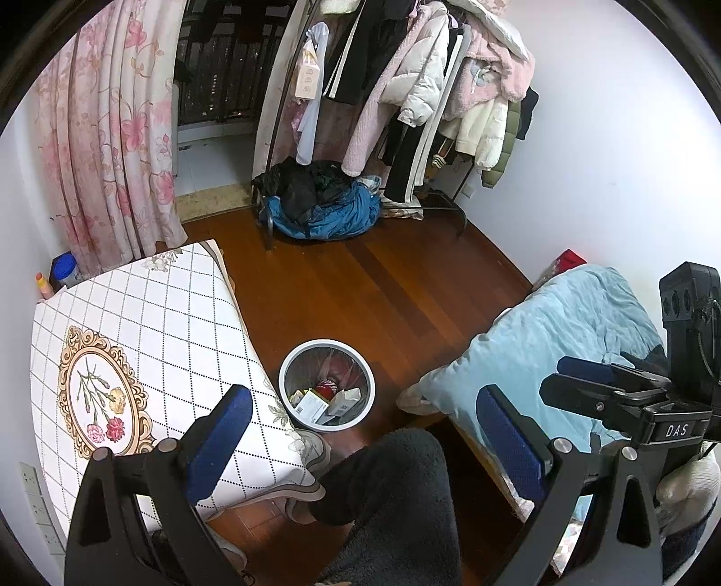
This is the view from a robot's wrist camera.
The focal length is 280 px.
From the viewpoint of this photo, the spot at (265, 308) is 104.8 centimeters away.
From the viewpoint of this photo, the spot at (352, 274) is 129.3 centimeters away.
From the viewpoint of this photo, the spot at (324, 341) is 72.4 centimeters away.
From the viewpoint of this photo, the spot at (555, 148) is 120.6 centimeters away.
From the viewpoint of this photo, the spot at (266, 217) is 121.2 centimeters away.
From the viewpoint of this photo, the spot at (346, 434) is 84.2 centimeters away.
